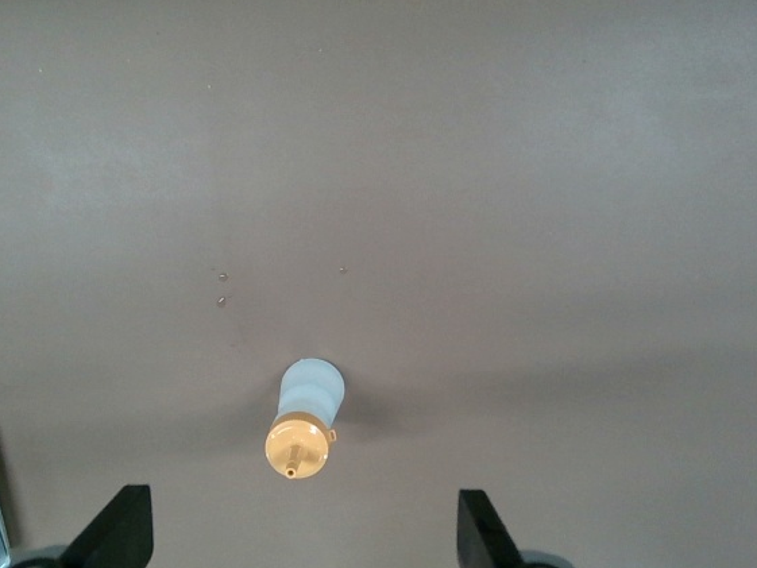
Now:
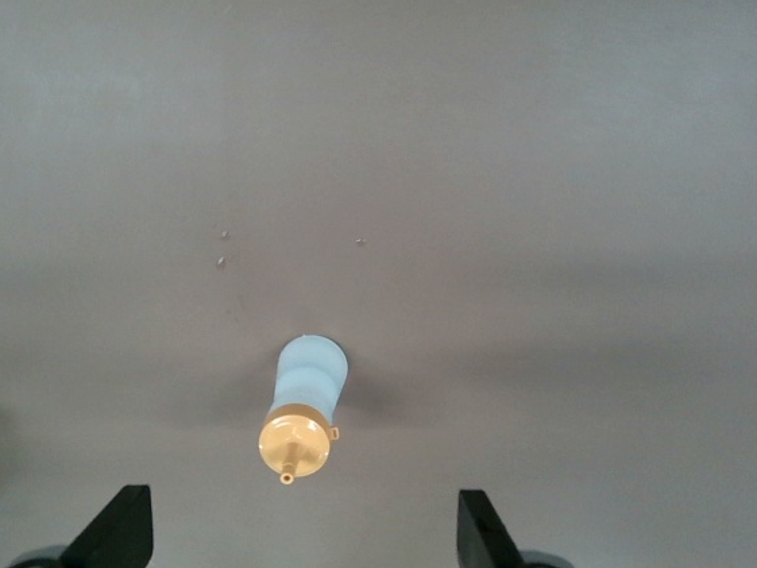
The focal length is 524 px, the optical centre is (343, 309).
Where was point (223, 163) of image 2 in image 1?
[216, 214]
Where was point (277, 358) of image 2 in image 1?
[279, 383]
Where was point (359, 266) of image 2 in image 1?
[345, 291]
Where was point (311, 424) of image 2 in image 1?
[311, 428]
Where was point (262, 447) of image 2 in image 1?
[268, 455]
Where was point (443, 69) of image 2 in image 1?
[397, 114]
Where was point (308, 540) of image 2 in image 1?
[326, 558]
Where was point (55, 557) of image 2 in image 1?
on the gripper
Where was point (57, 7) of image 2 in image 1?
[67, 100]
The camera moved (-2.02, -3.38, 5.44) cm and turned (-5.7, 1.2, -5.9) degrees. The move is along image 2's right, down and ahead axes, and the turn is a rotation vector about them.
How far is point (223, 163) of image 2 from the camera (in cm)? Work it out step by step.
In image 1: (216, 214)
Lens distortion: small
Corrected for the turn = (216, 214) rotated by (5.7, -1.2, 5.9) degrees = (215, 145)
Parallax in y = 145 - 163 = -18 px
Pixels from centre = 145 - 309 = -164 px
Depth = (focal length * move down - pixels from centre * move ahead) / parallax = (524 * (-3.38) - (-164) * 5.44) / (-18) = (-1771.12 - (-892.16)) / (-18) = -878.96 / (-18) = 48.8 cm
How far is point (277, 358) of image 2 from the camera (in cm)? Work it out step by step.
In image 1: (279, 383)
Lens distortion: small
Corrected for the turn = (279, 383) rotated by (5.7, -1.2, 5.9) degrees = (264, 323)
Parallax in y = 323 - 358 = -35 px
Pixels from centre = 323 - 309 = 14 px
Depth = (focal length * move down - pixels from centre * move ahead) / parallax = (524 * (-3.38) - 14 * 5.44) / (-35) = (-1771.12 - 76.16) / (-35) = -1847.28 / (-35) = 52.8 cm
